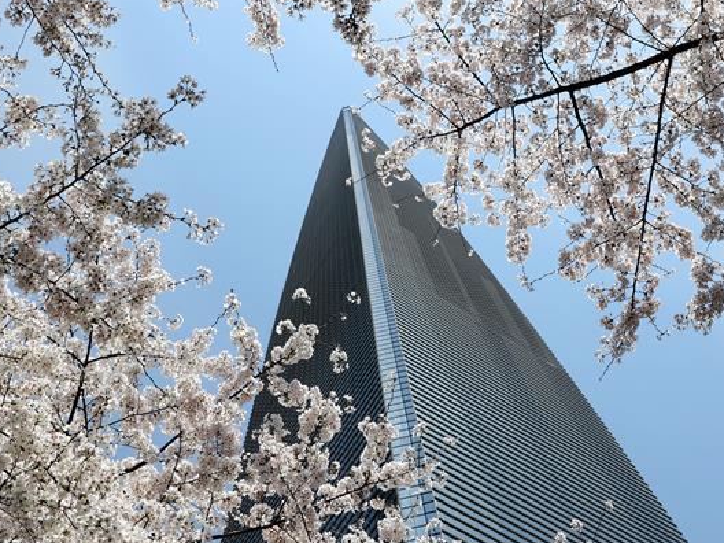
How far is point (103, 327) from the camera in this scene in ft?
17.1

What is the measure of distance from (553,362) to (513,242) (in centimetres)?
6299

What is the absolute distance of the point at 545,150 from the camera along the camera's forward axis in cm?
821

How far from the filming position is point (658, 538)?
150ft

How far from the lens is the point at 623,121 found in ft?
26.0

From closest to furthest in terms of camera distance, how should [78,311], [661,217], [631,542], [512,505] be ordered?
[78,311], [661,217], [512,505], [631,542]

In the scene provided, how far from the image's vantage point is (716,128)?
7527 millimetres

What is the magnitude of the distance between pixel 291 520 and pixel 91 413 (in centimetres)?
274

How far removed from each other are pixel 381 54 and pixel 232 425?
15.6 ft

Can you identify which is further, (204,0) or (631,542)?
(631,542)

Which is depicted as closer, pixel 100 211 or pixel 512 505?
pixel 100 211

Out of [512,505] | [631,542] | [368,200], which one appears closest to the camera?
[512,505]

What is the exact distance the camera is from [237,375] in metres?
8.68

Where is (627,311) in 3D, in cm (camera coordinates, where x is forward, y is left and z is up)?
(758, -277, -41)

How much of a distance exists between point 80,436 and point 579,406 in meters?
59.1

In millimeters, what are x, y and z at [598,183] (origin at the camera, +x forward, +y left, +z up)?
(8016, -2647, 993)

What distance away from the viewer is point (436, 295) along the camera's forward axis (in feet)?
191

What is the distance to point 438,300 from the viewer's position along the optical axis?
56944 millimetres

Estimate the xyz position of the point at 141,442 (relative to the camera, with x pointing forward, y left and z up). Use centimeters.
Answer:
(804, 237, -182)

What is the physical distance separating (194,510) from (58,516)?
180 cm

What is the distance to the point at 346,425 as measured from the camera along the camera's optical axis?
41775 mm

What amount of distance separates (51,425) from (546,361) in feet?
207

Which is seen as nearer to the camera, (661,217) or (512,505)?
(661,217)
